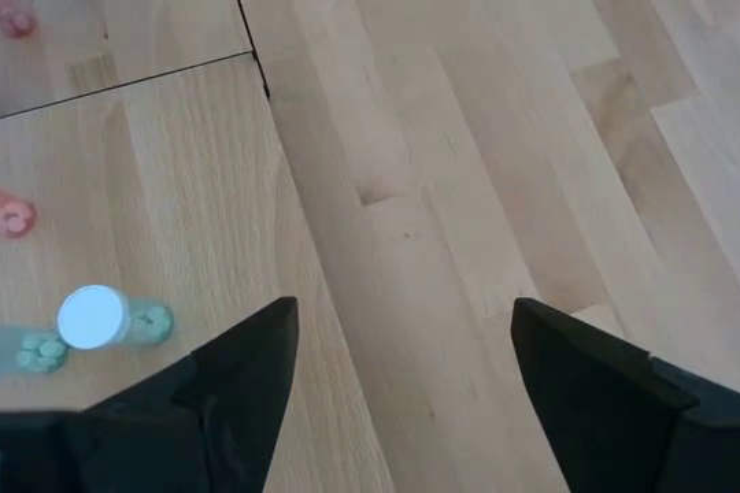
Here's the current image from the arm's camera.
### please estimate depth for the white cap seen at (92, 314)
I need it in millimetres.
roughly 184 mm

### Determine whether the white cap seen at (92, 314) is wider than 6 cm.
nope

